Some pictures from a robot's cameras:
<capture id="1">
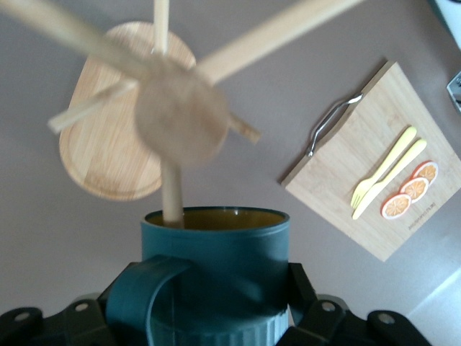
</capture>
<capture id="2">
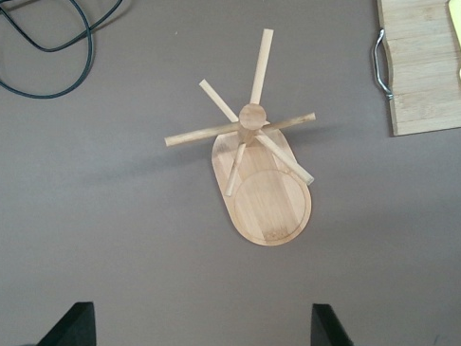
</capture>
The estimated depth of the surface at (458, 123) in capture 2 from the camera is 60.4 cm.
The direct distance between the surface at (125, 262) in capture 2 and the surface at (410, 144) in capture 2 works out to 52.3 cm.
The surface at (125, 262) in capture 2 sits 62.6 cm from the camera.
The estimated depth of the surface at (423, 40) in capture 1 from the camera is 40.5 cm.
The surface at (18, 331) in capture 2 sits 62.8 cm from the camera.
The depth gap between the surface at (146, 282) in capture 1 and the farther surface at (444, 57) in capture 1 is 33.0 cm.
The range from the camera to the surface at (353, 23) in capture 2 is 61.8 cm.
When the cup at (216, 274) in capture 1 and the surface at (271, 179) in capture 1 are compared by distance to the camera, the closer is the cup at (216, 274) in capture 1.
